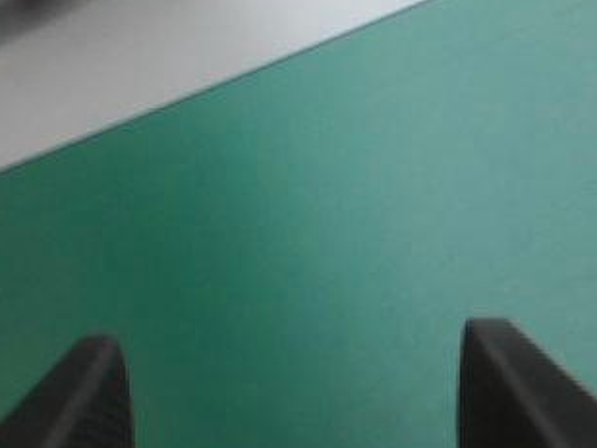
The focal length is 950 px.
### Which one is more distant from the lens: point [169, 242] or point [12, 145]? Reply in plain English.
That's point [12, 145].

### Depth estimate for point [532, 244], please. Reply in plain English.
18.9 inches from the camera.

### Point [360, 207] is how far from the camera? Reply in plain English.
Around 20.6 inches.

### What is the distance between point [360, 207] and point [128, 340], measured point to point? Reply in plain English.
Estimated: 5.7 inches.

